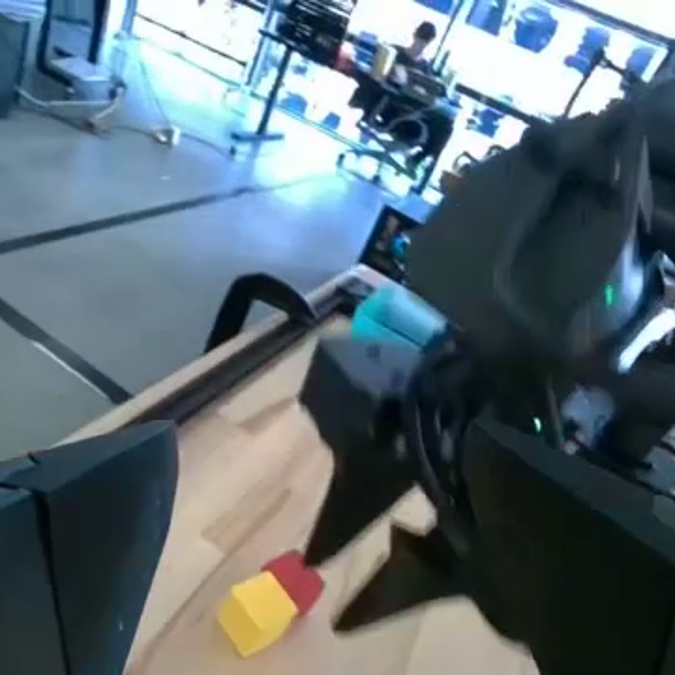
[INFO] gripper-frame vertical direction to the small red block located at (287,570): Down.
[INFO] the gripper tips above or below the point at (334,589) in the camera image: Above.
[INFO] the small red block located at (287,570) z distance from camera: 0.373 metres.
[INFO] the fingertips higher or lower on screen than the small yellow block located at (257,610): Higher.
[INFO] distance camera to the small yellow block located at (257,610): 0.344 metres.
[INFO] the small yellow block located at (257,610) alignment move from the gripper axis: 0.016 metres left, 0.204 metres down.
